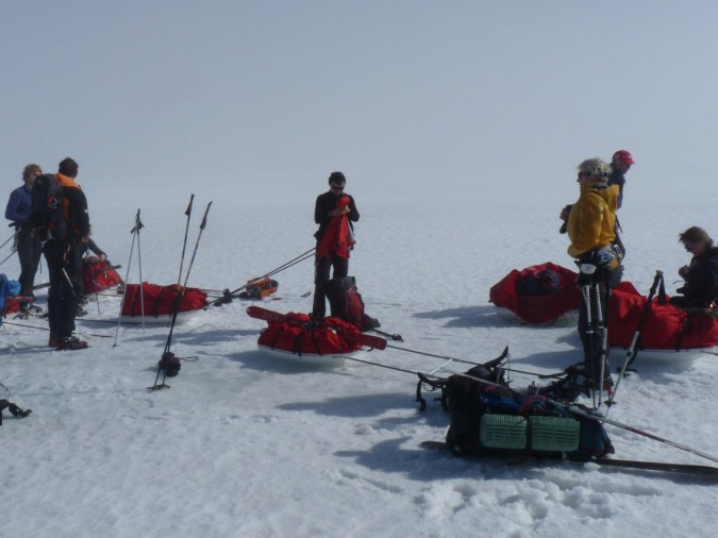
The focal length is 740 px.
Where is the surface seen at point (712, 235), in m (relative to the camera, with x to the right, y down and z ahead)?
(8.27, -0.79, 17.76)

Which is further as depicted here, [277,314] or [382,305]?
[382,305]

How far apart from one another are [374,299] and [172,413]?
490 centimetres

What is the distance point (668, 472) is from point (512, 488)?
2.88ft

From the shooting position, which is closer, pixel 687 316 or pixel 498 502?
pixel 498 502

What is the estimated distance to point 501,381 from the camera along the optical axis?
5.01 metres

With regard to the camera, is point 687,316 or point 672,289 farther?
point 672,289

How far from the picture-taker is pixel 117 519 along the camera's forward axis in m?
3.57

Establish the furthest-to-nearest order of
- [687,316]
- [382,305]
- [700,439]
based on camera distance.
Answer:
1. [382,305]
2. [687,316]
3. [700,439]

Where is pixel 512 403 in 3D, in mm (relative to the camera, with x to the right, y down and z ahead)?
(881, 777, 4302)

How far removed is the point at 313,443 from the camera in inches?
177

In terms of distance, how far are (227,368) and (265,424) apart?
1501 millimetres

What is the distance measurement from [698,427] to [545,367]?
166cm

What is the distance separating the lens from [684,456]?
4.21 m

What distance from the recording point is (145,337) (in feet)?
24.0

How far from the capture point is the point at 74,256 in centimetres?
679

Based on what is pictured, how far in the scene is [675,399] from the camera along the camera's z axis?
17.2ft

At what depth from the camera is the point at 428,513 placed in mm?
3595

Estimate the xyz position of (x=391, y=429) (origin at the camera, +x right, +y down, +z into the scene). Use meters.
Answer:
(0.21, 1.03, 4.74)

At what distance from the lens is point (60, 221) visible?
6576 millimetres

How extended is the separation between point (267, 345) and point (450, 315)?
9.26ft

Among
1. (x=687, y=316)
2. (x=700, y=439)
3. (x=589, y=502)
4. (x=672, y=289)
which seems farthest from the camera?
(x=672, y=289)

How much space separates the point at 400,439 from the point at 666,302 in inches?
128
